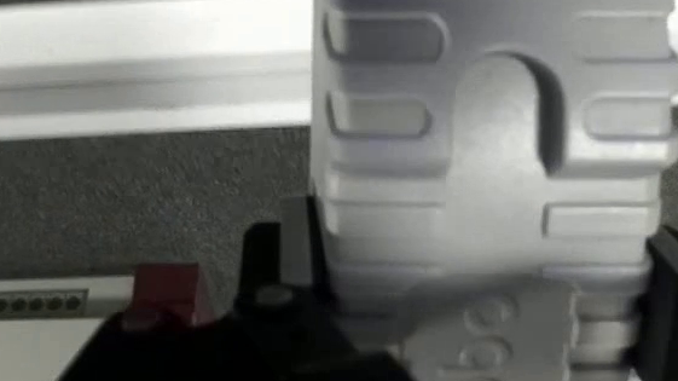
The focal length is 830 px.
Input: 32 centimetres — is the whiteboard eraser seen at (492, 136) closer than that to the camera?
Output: Yes
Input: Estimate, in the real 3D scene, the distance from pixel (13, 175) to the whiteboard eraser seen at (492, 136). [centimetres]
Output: 184.4 centimetres
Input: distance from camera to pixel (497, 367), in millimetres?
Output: 152 millimetres
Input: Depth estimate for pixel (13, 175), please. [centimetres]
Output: 182.0 centimetres
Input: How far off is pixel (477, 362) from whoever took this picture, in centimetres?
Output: 15.2 centimetres
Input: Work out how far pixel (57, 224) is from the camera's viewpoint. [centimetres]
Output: 198.4 centimetres
